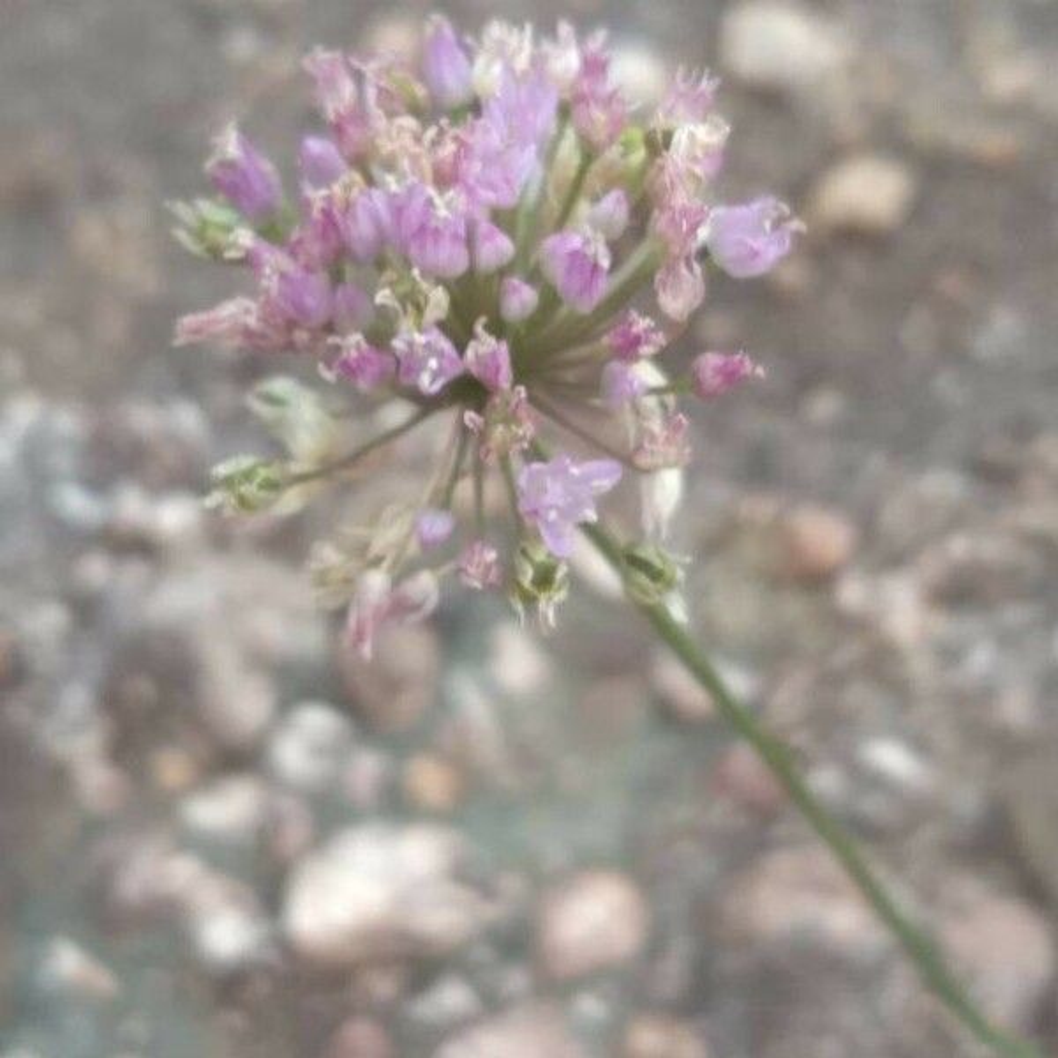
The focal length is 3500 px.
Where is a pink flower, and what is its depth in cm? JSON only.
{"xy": [596, 97], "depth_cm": 22.9}
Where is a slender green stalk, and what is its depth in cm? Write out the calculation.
Location: (362, 450)
Edge pixels: (288, 485), (438, 409)
Size in the image = √((438 - 288)² + (485 - 409)²) = 168 px
Physical size ≈ 1.1 cm
Distance from the camera = focal length × physical size / size in the image = 3500 × 1.1 / 168 = 22.9 cm
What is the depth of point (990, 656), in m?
0.324
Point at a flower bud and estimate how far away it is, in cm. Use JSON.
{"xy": [244, 177], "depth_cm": 23.1}
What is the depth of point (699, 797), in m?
0.323
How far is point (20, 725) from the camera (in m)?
0.329
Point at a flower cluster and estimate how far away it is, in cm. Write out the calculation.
Location: (478, 304)
Edge pixels: (362, 648), (568, 29)
Size in the image = √((568 - 362)² + (648 - 29)²) = 652 px
Physical size ≈ 4.2 cm
Distance from the camera = focal length × physical size / size in the image = 3500 × 4.2 / 652 = 22.5 cm
